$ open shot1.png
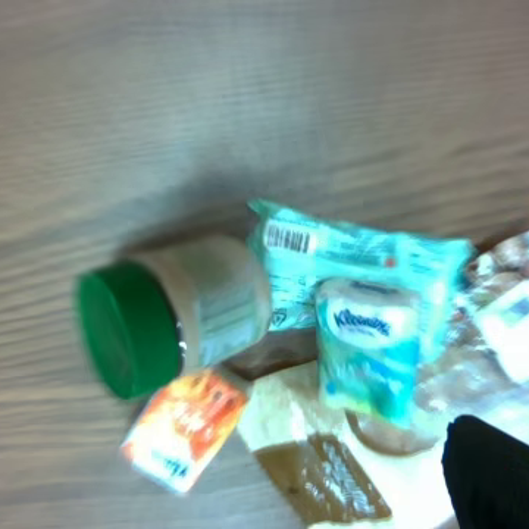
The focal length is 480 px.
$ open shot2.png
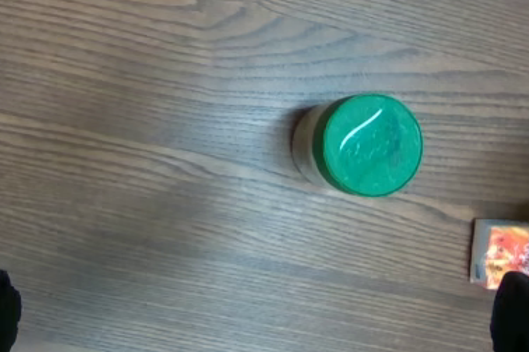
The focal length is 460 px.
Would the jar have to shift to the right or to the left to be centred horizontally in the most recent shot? left
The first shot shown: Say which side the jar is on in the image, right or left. left
